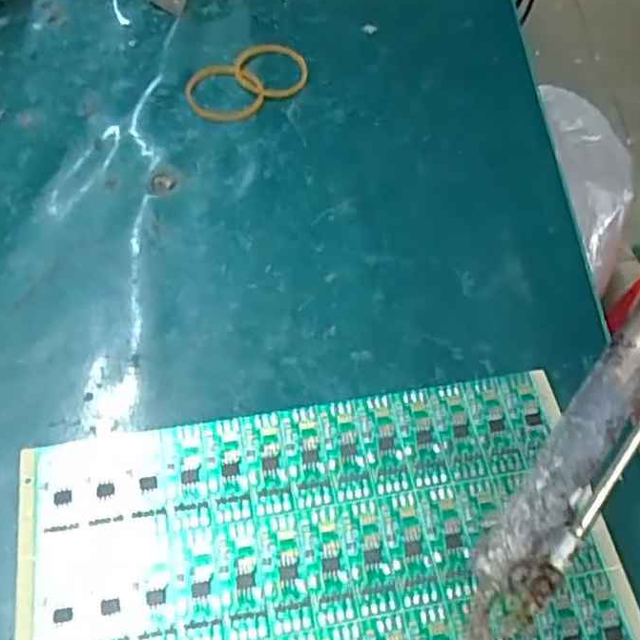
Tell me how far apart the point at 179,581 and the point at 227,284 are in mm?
101

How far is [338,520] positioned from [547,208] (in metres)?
0.15

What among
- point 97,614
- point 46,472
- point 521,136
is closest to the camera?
point 97,614

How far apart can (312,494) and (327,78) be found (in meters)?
0.19

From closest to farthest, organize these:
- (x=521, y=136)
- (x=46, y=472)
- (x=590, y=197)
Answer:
(x=46, y=472) → (x=521, y=136) → (x=590, y=197)

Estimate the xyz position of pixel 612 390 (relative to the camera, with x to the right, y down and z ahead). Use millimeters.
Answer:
(67, 16, 171)

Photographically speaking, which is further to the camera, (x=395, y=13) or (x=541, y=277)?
(x=395, y=13)

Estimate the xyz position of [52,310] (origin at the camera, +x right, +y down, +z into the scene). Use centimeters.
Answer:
(-9.0, -0.3, 25.6)

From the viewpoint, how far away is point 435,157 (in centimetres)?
30.4

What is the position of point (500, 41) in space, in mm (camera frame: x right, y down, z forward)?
(85, -131, 348)

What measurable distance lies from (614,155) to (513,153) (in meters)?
0.46

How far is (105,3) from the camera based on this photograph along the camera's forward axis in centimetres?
34.4

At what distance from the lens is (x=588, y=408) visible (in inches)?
6.75

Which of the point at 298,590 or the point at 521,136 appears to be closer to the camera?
the point at 298,590

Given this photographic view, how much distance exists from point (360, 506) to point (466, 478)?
0.112 feet

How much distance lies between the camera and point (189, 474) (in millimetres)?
224

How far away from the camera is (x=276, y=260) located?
269mm

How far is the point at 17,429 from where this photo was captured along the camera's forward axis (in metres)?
0.23

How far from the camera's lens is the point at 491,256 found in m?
0.28

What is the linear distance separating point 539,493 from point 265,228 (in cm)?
14.6

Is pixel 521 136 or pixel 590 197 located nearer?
pixel 521 136

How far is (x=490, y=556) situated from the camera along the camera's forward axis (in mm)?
173

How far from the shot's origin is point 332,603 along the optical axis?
206mm
